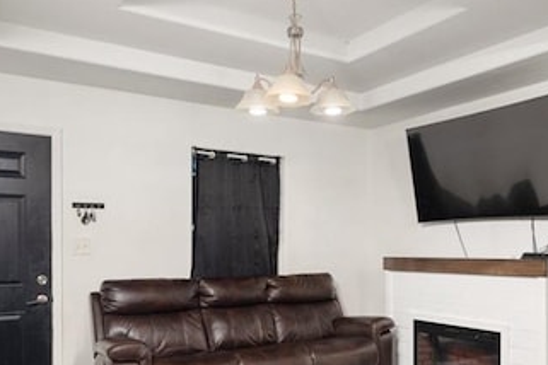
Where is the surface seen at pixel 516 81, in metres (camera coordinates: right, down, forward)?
(1.73, -0.72, 3.88)

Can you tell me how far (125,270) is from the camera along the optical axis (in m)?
4.26

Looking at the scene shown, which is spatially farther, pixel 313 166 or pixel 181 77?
pixel 313 166

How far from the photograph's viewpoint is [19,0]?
3199mm

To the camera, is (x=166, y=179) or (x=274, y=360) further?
(x=166, y=179)

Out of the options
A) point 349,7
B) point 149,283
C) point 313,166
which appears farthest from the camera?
point 313,166

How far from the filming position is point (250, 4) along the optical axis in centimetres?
337

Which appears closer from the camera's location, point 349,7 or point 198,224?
point 349,7

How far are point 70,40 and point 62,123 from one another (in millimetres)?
700

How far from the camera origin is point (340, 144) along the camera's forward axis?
17.5 ft

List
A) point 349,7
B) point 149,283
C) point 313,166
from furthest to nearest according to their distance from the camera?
point 313,166 → point 149,283 → point 349,7

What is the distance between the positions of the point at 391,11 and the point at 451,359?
2.53 m

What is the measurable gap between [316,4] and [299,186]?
2014 millimetres

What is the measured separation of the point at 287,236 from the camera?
493cm

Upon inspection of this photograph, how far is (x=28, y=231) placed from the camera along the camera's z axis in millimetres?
3959

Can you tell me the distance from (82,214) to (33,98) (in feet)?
2.83

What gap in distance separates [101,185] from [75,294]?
0.82m

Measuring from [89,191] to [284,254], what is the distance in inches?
67.0

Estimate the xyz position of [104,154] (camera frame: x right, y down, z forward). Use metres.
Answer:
(-1.24, -0.19, 4.28)

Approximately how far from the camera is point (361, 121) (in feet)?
17.0

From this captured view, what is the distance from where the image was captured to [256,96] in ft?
9.88

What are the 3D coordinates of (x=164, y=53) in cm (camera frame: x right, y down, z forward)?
(-73, -86, 397)

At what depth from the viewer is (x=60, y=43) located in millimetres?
3675
